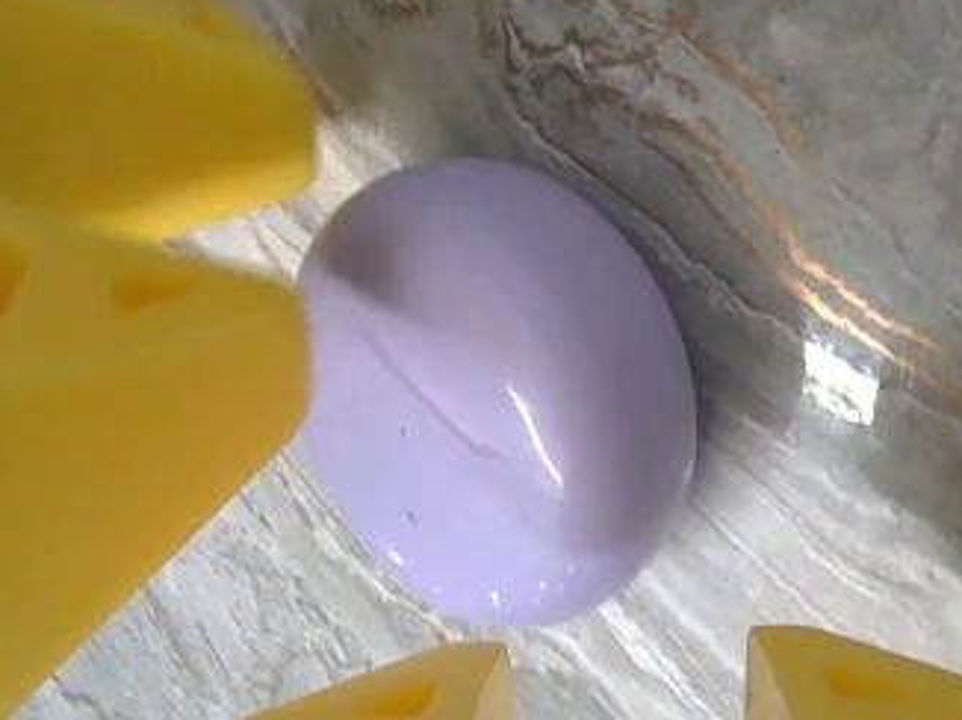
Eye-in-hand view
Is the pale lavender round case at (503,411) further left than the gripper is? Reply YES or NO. YES
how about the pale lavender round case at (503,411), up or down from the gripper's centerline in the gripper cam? up
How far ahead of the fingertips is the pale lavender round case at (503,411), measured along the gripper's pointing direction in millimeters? approximately 20 millimeters
